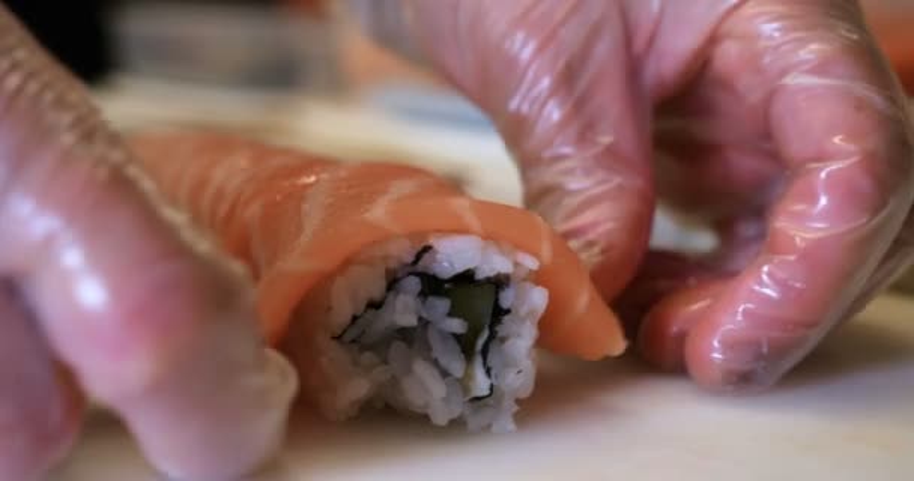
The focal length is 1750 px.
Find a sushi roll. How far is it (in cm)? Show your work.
Pixel: (390, 277)
Edges: (133, 146), (615, 353)
Size in pixels = √((615 − 133)² + (353 − 146)²) = 525 px
True size ≈ 9.0 cm
Depth = focal length × true size / size in pixels = 1750 × 9.0 / 525 = 30.0 cm
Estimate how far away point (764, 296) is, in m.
0.307
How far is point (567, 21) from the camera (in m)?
0.346
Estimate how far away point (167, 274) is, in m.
0.247
